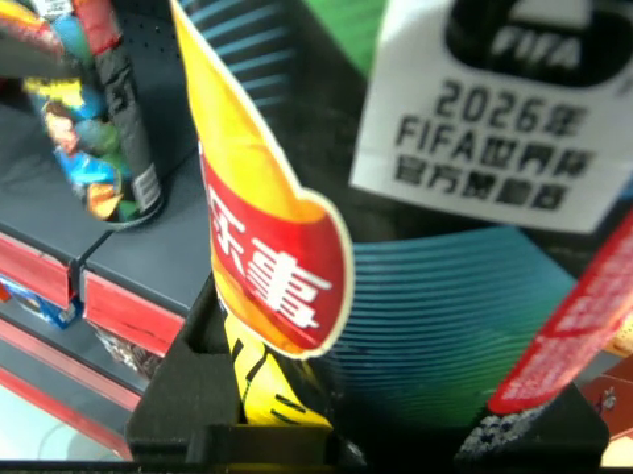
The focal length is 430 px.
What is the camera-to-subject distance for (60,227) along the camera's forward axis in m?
0.382

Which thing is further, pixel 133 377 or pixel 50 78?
pixel 133 377

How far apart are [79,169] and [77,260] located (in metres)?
0.087

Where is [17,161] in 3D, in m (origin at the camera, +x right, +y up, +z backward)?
(-0.307, 0.078, -0.437)

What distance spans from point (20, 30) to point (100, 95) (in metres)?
0.054

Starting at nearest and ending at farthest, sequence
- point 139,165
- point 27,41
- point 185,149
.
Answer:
point 27,41, point 139,165, point 185,149

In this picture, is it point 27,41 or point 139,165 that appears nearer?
point 27,41

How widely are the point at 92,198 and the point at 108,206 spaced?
0.013 m

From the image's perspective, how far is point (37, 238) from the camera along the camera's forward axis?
37.3cm

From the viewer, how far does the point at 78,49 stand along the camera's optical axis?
0.844ft

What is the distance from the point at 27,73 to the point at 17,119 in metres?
0.270

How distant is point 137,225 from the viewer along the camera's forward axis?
38.9 cm

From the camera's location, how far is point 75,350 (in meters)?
0.723

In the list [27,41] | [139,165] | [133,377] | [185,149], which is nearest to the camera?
[27,41]

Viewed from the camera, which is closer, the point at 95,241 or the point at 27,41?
the point at 27,41

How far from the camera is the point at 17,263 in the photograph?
379 mm

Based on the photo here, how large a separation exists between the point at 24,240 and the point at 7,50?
17.8cm

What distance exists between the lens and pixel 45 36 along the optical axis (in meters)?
0.251

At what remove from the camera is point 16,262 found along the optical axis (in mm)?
379

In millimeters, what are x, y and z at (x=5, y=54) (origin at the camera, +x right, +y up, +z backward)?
(-194, 114, -264)

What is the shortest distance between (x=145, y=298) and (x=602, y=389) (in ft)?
1.032

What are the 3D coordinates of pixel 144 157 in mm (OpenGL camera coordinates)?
(-137, 63, -340)

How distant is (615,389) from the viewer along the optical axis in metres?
0.208
